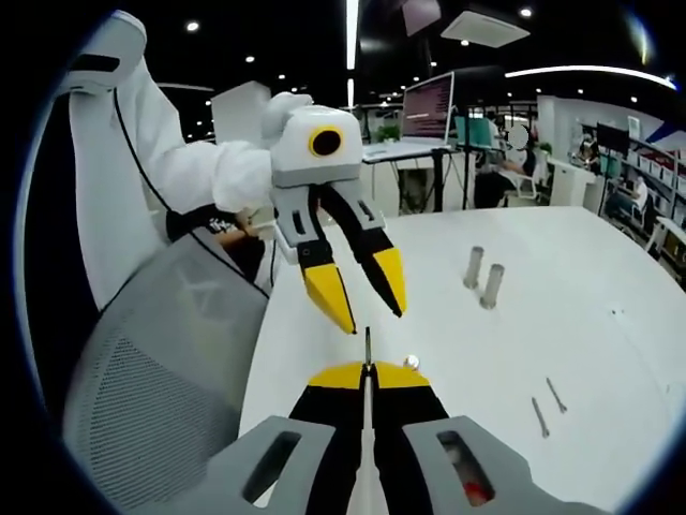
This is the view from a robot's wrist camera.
**How far back from the surface at column 209, row 258 is the surface at column 248, row 129 along the optical axis?
[A] 5.42 m
[B] 3.42 m**
B

**Give me the range from the camera to the surface at column 345, row 102.
[A] 1.07 m
[B] 4.53 m
[C] 2.20 m**
B

**Looking at this photo, is the surface at column 397, row 94 or the surface at column 309, row 366 farther from where the picture was taken?
[A] the surface at column 309, row 366
[B] the surface at column 397, row 94**
B

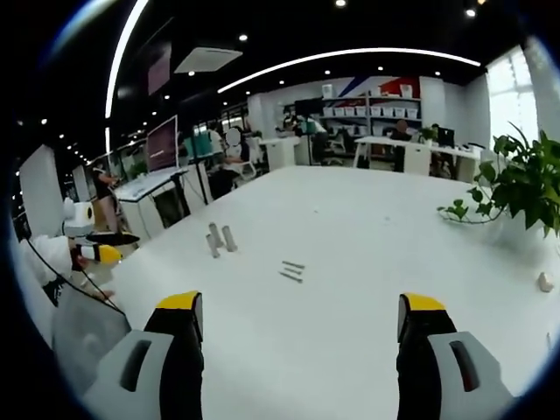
**How far back from the surface at column 153, row 161 is the surface at column 382, row 128 along the optical axis?
[A] 6.40 m
[B] 3.50 m**
B

**Give me the range from the camera to the surface at column 280, row 150.
[A] 3.43 m
[B] 2.05 m**
A

**Looking at this photo, is the surface at column 361, row 89 or the surface at column 193, row 351 farther from where the picture was taken?
[A] the surface at column 193, row 351
[B] the surface at column 361, row 89**
B

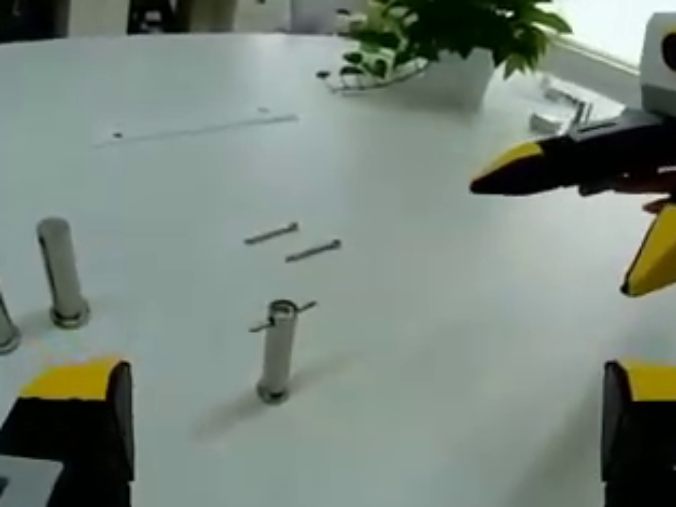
**How far back from the surface at column 180, row 85 is the surface at column 394, row 106 along the optical axis?
[A] 0.06 m
[B] 0.22 m
[C] 0.12 m
[D] 0.03 m**
C

**Give me the range from the camera to the surface at column 627, row 89.
[A] 0.28 m
[B] 1.95 m
[C] 1.02 m
[D] 0.53 m**
B

**Looking at this photo, is the surface at column 495, row 292 or the surface at column 610, row 24 farther from where the picture was taken?
[A] the surface at column 610, row 24
[B] the surface at column 495, row 292**
A

